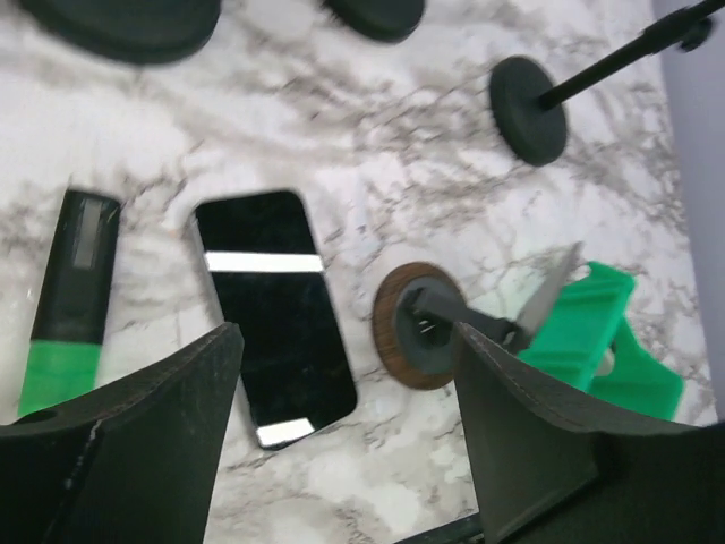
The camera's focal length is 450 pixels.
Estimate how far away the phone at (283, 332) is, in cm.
26.2
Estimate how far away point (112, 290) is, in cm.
21.9
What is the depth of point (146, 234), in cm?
23.2
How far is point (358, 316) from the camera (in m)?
0.301
